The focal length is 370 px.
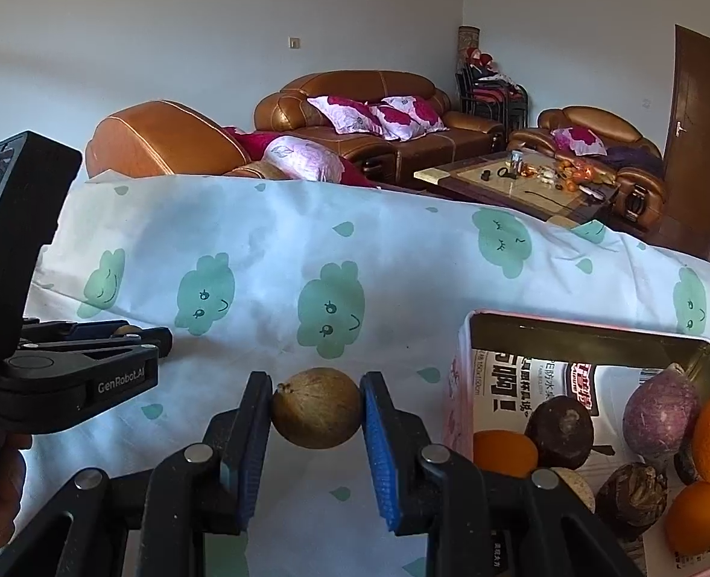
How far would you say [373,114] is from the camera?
93.21 inches

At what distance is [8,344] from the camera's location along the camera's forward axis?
3.04 inches

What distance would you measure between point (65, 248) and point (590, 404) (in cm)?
43.0

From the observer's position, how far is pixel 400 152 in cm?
217.6

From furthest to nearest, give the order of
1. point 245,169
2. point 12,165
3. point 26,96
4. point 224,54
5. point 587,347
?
1. point 224,54
2. point 26,96
3. point 245,169
4. point 587,347
5. point 12,165

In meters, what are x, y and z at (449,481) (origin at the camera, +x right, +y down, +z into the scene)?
(0.020, 0.039, 0.067)

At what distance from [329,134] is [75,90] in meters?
1.579

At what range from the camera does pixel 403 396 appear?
0.198m

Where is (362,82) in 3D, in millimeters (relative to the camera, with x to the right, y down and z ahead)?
(95, -1632, 2637)

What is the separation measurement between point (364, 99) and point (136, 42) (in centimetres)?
171.0

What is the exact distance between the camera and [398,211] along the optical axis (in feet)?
0.835

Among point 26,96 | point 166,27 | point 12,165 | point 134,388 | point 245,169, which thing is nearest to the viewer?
point 12,165

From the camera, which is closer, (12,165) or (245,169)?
(12,165)

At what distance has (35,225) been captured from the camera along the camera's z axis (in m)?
0.086

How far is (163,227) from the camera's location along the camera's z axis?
0.267 metres

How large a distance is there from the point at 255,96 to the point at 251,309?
2578 mm

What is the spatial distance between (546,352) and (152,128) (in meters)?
1.249

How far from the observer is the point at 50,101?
134.0 centimetres

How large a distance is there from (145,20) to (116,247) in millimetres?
2262

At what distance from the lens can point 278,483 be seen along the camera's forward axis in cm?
14.9

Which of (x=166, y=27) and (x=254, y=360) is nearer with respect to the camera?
(x=254, y=360)

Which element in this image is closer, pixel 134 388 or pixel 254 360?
pixel 134 388

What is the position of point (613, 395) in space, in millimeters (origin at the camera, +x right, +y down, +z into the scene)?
(167, 67, 186)
